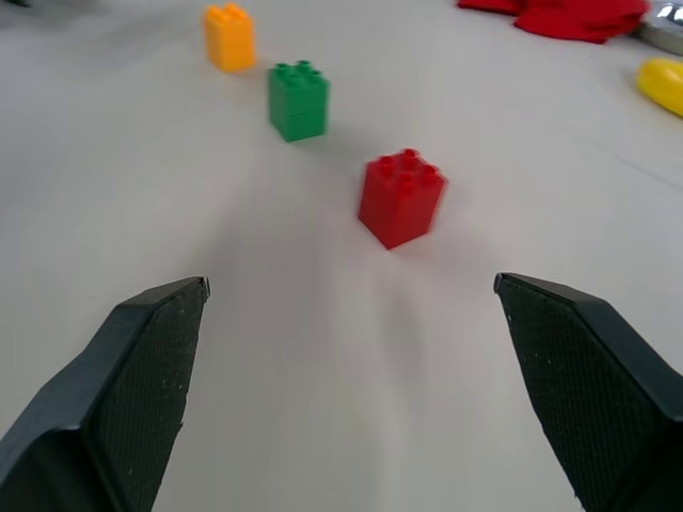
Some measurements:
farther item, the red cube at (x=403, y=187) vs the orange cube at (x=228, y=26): The orange cube
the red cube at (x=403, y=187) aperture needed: 1.9 inches
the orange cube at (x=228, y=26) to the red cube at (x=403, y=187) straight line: 8.7 inches
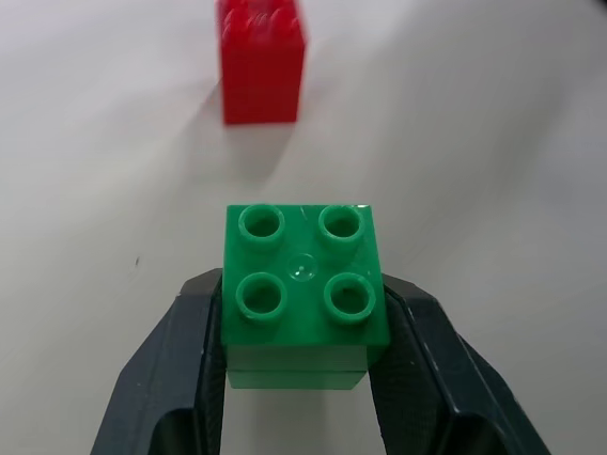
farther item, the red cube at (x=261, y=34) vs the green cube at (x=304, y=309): The red cube
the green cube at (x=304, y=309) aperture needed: 1.2 inches
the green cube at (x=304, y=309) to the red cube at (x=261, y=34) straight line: 4.6 inches
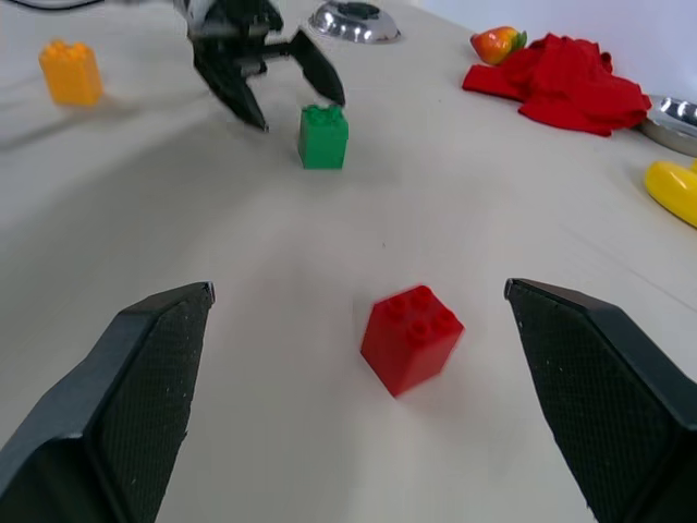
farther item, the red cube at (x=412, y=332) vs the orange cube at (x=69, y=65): The orange cube
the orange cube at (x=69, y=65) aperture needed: 1.5 inches
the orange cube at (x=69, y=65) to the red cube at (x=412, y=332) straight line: 13.3 inches
